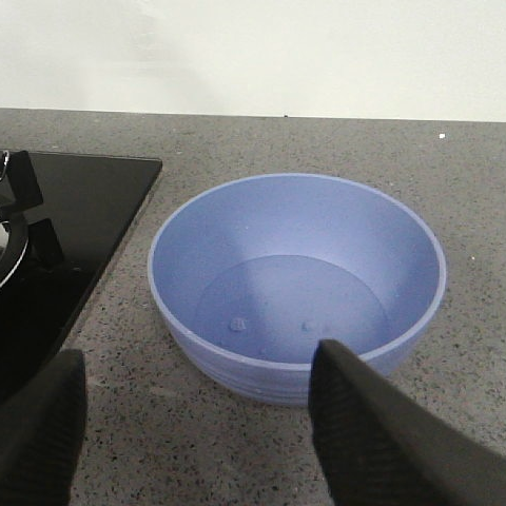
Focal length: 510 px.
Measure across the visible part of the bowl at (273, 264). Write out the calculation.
Physical span ≈ 14.4 cm
Edges: (170, 330), (431, 231)
Span in the image = sqrt((431 - 170)^2 + (330 - 231)^2) = 279 px
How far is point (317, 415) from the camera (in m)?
0.110
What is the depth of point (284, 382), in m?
0.218
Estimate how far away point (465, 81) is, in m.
0.474
